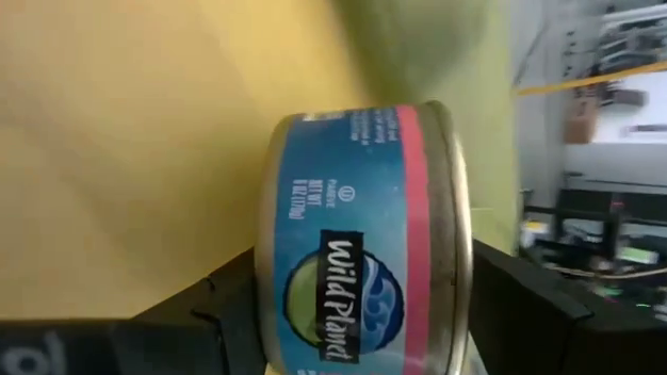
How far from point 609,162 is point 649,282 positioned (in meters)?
1.646

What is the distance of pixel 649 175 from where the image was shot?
3961mm

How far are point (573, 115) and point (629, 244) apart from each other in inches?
73.86

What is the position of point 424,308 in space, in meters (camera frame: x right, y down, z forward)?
(0.019, 0.025, 0.072)

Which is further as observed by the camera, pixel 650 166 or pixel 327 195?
pixel 650 166

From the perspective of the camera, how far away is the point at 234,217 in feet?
0.416

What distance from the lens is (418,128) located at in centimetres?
8.2

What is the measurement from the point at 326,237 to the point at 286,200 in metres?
0.012

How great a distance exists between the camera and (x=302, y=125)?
3.52 inches

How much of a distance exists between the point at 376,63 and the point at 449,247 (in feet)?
0.446

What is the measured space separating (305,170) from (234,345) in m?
0.039

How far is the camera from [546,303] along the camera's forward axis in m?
0.063

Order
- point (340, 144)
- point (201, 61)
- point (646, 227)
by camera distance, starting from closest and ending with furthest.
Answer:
1. point (340, 144)
2. point (201, 61)
3. point (646, 227)

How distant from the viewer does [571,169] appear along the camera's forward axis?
4474 mm

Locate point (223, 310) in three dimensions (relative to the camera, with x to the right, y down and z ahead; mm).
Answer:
(-20, 22, 61)

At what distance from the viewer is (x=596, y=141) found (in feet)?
14.165

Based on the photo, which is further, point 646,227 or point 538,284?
point 646,227

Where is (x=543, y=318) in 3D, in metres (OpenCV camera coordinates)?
(0.039, 0.024, 0.063)

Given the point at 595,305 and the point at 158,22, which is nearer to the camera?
the point at 595,305

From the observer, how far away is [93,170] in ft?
0.298

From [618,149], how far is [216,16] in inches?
211.70

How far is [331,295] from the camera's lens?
0.072 metres

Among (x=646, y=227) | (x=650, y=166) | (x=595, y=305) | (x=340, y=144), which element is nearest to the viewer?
(x=595, y=305)
